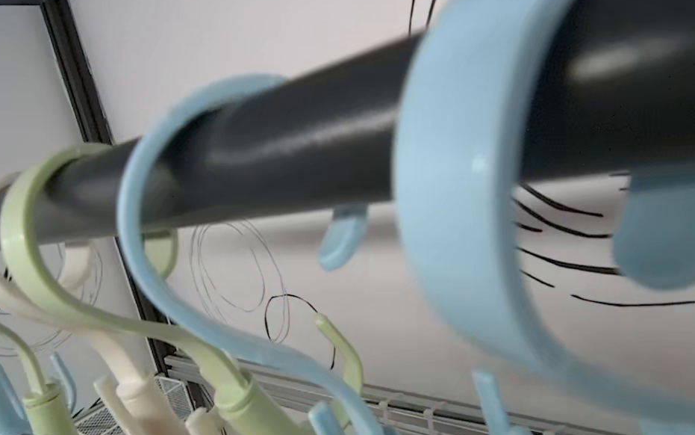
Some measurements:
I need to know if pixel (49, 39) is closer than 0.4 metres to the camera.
no
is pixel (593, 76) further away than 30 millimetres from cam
yes
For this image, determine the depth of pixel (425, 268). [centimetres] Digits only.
4.8
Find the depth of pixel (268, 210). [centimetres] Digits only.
7.9
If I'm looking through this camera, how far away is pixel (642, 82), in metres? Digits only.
0.043
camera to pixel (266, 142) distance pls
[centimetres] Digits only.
7.2
